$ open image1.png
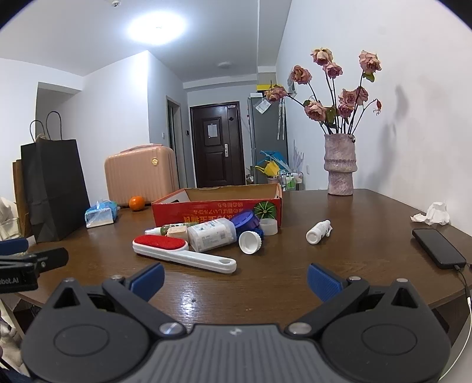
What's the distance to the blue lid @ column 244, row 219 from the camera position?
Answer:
About 0.45 m.
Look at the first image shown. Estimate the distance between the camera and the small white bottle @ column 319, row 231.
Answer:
About 0.40 m.
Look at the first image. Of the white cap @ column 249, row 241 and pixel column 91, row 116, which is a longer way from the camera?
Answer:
Pixel column 91, row 116.
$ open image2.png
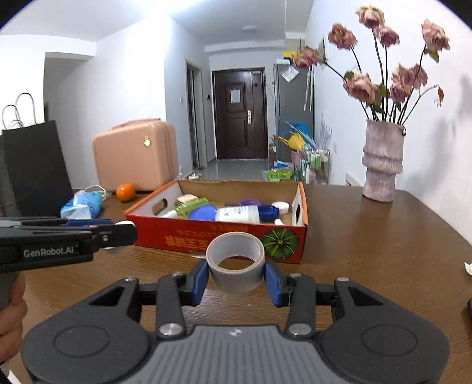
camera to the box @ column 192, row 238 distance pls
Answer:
About 0.36 m.
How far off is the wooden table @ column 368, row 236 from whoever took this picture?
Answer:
About 0.40 m.
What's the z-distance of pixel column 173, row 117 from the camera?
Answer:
About 2.90 m.
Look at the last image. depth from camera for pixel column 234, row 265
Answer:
About 0.35 m.
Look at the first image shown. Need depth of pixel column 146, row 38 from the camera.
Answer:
About 2.16 m.
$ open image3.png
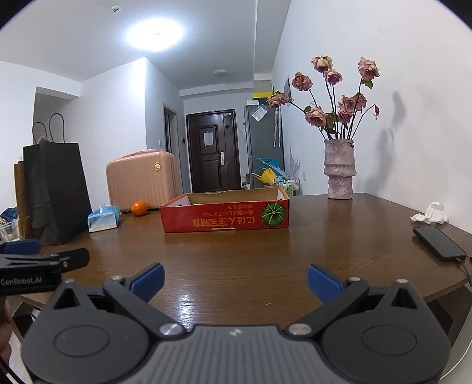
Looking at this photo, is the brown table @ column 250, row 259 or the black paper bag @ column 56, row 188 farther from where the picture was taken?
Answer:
The black paper bag.
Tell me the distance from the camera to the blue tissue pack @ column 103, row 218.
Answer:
About 0.62 m.
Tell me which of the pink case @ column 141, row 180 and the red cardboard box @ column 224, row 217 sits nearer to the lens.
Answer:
The red cardboard box.
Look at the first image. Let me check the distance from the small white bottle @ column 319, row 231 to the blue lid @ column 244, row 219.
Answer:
About 0.15 m.
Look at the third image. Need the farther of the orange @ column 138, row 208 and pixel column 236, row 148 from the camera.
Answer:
Pixel column 236, row 148.
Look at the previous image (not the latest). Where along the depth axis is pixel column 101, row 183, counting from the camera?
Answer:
About 0.71 m.
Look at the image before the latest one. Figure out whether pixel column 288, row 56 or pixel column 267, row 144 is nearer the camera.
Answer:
Pixel column 288, row 56.
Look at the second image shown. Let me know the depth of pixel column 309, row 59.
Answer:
About 0.40 m.
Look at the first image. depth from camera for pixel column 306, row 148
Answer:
About 2.12 m.
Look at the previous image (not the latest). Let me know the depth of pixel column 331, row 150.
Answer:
About 1.98 m.
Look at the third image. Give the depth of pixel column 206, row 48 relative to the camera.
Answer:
About 2.68 m.
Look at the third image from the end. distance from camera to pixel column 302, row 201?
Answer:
About 0.74 m.
